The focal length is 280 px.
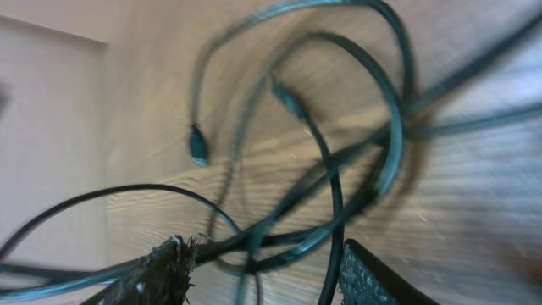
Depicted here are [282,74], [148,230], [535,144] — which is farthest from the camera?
[148,230]

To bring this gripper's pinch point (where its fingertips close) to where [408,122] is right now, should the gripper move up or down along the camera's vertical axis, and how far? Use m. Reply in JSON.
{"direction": "up", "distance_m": 0.048}

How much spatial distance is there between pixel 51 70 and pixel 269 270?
750mm

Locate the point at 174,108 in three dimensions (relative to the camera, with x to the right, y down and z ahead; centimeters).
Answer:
(-11.7, -5.2, 34.1)

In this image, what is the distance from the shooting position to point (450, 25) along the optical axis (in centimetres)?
11.1

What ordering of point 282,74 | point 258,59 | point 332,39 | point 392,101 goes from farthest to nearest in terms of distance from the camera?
point 258,59
point 282,74
point 332,39
point 392,101

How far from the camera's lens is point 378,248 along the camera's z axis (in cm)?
13.3

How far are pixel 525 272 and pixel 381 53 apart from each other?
4.04 inches

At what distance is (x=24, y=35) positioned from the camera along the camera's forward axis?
2.079 ft

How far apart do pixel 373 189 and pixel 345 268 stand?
0.191 feet

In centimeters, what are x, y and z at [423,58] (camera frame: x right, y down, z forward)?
(6.7, -4.0, 11.9)

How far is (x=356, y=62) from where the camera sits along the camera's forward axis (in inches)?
5.67

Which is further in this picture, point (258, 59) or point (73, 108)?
point (73, 108)

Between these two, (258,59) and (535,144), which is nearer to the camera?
(535,144)

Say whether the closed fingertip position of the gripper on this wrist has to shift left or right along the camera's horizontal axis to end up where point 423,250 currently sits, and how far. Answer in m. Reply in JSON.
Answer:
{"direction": "right", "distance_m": 0.067}

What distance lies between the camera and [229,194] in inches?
9.42

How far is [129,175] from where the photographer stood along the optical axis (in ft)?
1.666

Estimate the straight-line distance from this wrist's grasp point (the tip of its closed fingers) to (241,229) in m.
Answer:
0.134

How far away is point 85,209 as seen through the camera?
66.3 cm

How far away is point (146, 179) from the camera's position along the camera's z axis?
0.424 metres

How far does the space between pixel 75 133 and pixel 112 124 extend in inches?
4.84

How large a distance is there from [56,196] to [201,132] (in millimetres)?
569

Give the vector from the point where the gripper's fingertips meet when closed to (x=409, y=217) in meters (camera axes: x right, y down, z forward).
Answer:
(0.063, -0.005, 0.028)

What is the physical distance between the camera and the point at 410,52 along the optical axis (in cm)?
12.3

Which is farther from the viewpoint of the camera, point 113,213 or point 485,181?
point 113,213

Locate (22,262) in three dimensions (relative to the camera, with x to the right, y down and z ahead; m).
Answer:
(-0.530, 0.239, 0.587)

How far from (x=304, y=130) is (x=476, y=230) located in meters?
0.099
